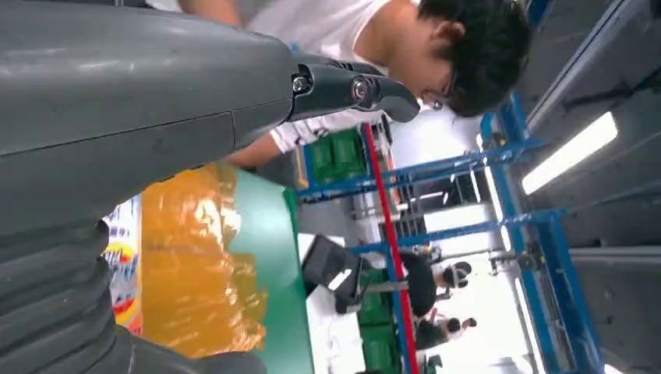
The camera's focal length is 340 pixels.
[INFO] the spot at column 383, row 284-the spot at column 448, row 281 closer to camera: the spot at column 383, row 284
